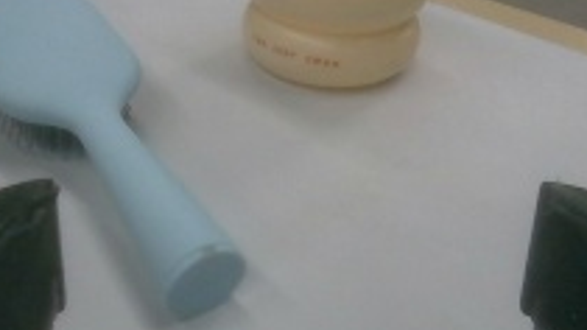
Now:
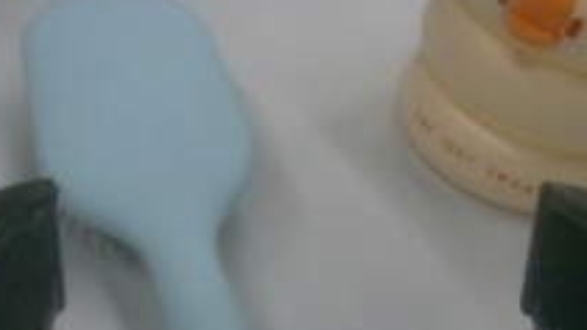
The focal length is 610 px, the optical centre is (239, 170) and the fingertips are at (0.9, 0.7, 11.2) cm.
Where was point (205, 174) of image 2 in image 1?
[106, 77]
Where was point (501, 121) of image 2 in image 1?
[306, 21]
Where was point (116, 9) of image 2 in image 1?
out of view
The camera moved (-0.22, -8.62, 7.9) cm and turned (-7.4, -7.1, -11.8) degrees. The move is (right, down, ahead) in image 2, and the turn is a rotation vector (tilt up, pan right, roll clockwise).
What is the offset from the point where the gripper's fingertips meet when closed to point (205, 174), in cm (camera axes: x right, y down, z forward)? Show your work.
Same point in image 1: (106, 77)
Lens distortion: small
With the camera's turn undone = (106, 77) rotated by (7.4, 7.1, 11.8) degrees = (210, -21)
Shift in y = -21 - 174 = -195 px
Pixels from centre = -21 - 170 = -191 px
Depth = (focal length * move down - pixels from centre * move ahead) / shift = (610 * (-8.62) - (-191) * 7.9) / (-195) = (-5258.2 - (-1508.9)) / (-195) = -3749.3 / (-195) = 19.2 cm
Right of the camera = (x - centre x) * depth / focal length = (205 - 239) * 19.2 / 610 = -1.1 cm
Down from the camera = (y - centre y) * depth / focal length = (174 - 170) * 19.2 / 610 = 0.1 cm
From the fingertips = (right, down, depth) - fingertips = (-1.1, 0.1, 19.2) - (0.9, 0.7, 11.2) = (-2.0, -0.6, 8.0) cm
Between the fingers? no
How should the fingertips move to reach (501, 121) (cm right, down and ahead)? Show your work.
Same point in image 1: (306, 21)
Lens distortion: small
With the camera's turn undone = (306, 21) rotated by (7.4, 7.1, 11.8) degrees = (428, -44)
Shift in y = -44 - 121 = -165 px
Pixels from centre = -44 - 170 = -214 px
Depth = (focal length * move down - pixels from centre * move ahead) / shift = (610 * (-8.62) - (-214) * 7.9) / (-165) = (-5258.2 - (-1690.6)) / (-165) = -3567.6 / (-165) = 21.6 cm
Right of the camera = (x - centre x) * depth / focal length = (501 - 239) * 21.6 / 610 = 9.3 cm
Down from the camera = (y - centre y) * depth / focal length = (121 - 170) * 21.6 / 610 = -1.7 cm
From the fingertips = (right, down, depth) - fingertips = (9.3, -1.7, 21.6) - (0.9, 0.7, 11.2) = (8.4, -2.4, 10.4) cm
Between the fingers? no
